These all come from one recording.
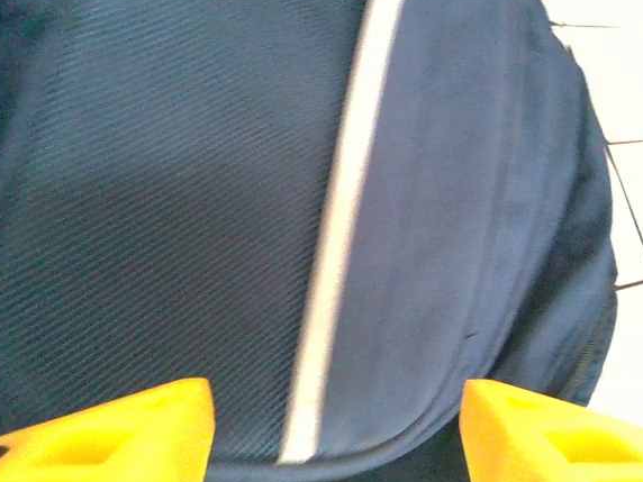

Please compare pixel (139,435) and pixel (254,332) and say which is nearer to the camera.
pixel (139,435)
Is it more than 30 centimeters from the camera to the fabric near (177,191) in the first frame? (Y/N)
N
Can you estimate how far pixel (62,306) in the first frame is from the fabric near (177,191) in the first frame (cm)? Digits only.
4.4
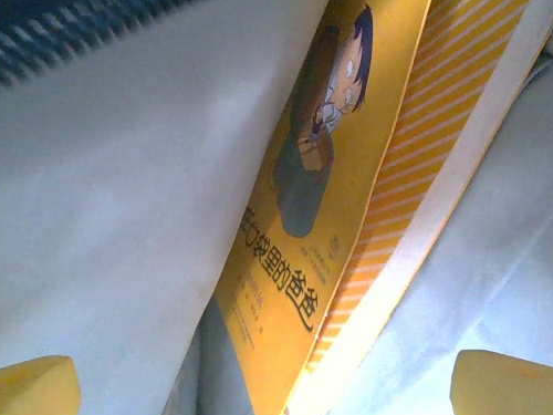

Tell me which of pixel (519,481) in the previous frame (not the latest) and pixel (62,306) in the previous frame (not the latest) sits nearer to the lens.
pixel (519,481) in the previous frame (not the latest)
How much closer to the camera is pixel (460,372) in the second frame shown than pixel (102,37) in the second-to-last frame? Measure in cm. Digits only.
4.3
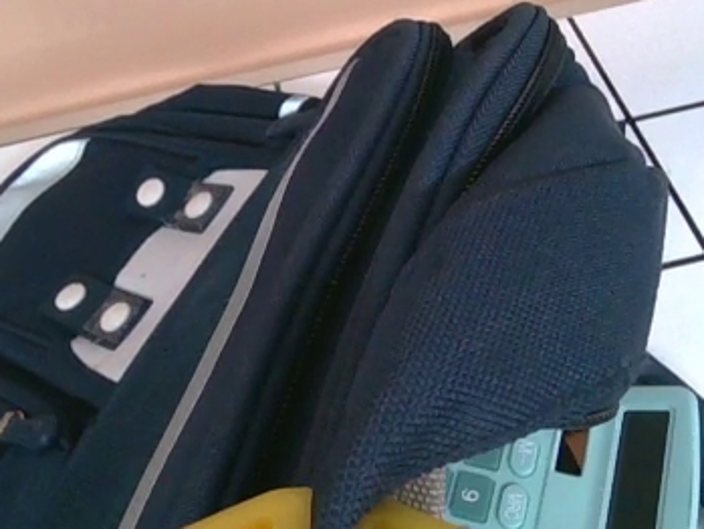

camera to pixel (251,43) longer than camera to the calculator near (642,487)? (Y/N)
Y
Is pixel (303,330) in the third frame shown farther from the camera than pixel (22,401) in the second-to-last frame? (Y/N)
Y
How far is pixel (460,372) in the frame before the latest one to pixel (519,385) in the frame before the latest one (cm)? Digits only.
1.7
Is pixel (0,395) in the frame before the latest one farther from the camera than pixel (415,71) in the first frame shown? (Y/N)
N
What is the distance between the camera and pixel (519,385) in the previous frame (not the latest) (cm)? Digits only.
7.4
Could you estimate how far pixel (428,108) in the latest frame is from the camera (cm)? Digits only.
12.7
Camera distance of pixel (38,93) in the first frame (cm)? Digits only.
12.5
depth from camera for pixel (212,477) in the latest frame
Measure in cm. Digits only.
11.3
